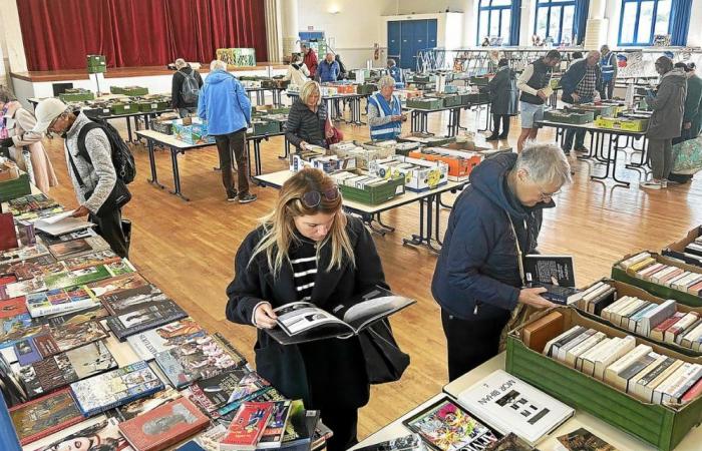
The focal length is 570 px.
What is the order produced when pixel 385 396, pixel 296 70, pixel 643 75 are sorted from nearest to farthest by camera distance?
pixel 385 396, pixel 296 70, pixel 643 75

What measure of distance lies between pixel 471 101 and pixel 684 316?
28.6ft

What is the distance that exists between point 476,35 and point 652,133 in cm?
1471

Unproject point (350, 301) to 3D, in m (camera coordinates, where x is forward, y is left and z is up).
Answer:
(2.03, 0.00, -0.27)

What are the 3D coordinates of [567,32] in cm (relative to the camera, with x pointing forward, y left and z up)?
(1780, -674, 602)

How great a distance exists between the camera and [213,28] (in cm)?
1762

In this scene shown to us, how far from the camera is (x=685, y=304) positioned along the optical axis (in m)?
2.12

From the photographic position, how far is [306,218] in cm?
187

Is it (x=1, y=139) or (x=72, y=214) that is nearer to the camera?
(x=72, y=214)

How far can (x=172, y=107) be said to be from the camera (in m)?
9.16

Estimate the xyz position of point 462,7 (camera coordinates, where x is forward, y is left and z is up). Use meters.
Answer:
(20.23, -3.96, 7.73)

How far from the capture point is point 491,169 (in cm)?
206

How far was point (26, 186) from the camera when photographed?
13.6 ft

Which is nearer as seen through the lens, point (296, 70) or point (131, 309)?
point (131, 309)

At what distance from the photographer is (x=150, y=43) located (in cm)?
1661

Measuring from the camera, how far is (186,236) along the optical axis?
5.62 m

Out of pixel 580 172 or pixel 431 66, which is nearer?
pixel 580 172

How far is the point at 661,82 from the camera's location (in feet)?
21.8

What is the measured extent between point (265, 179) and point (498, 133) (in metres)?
6.38

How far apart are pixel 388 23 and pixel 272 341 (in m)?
21.6

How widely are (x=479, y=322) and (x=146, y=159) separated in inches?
303

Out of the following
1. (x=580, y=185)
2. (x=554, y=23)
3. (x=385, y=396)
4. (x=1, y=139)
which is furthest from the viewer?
(x=554, y=23)

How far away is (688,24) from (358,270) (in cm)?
1662
